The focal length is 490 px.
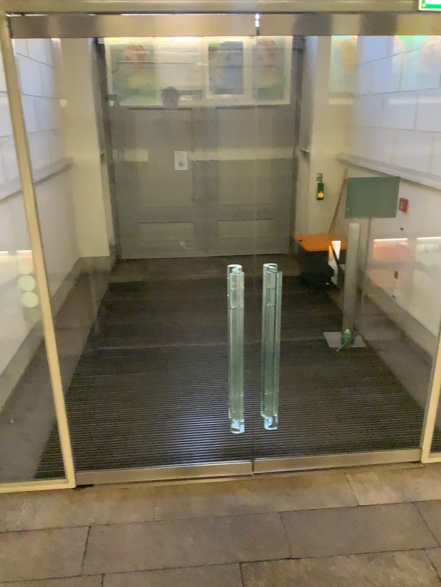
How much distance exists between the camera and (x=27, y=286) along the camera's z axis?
4805 mm

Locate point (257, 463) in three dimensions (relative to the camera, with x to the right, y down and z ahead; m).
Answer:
(0.27, 1.28, 3.53)

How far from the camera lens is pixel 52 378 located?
3059 mm

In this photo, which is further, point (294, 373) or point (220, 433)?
point (294, 373)

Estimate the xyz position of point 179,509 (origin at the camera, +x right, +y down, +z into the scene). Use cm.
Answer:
(-26, 145, 318)

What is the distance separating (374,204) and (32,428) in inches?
149

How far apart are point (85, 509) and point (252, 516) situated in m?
1.09

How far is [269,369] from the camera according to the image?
16.0ft

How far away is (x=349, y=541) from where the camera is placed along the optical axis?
2.92 m

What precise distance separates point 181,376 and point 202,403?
1.76ft

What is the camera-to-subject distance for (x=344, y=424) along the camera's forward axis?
4008 mm

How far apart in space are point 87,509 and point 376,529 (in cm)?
184

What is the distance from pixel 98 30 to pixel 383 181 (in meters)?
3.24

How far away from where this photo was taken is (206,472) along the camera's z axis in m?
3.49

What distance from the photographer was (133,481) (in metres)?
3.42

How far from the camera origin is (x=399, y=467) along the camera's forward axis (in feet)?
11.5

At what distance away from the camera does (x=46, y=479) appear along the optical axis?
344cm

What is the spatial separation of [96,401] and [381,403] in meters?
2.53

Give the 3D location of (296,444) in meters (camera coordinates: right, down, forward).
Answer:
(0.59, 1.22, 3.77)
